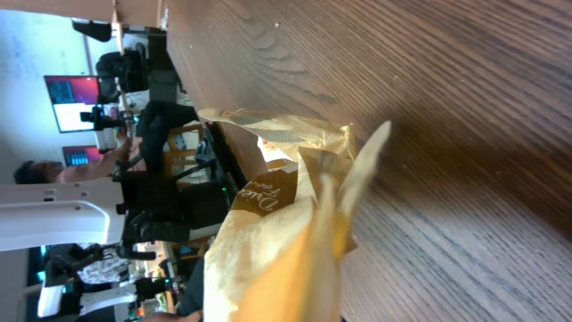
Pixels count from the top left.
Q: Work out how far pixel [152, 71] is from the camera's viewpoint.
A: 135 in
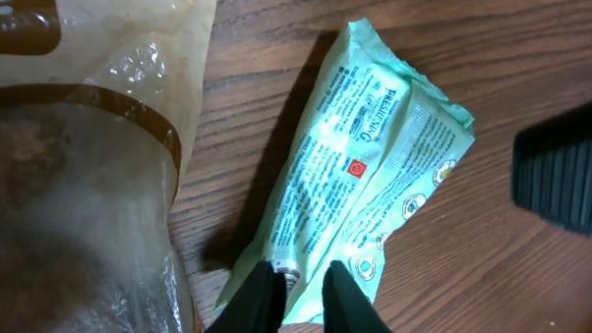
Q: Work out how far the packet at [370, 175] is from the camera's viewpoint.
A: 4 in
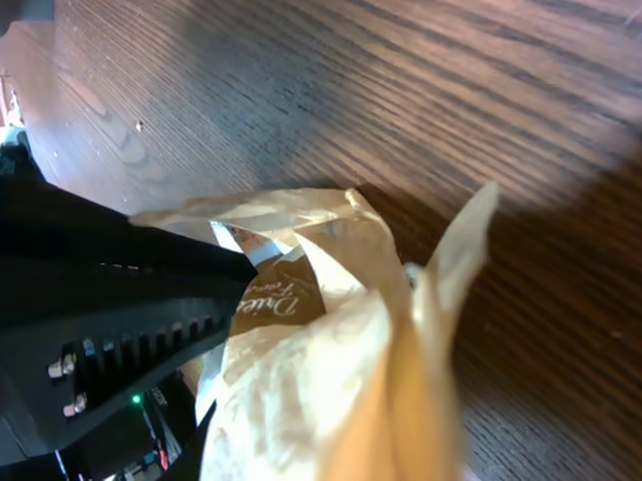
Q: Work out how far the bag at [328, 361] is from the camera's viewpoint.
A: 3 in
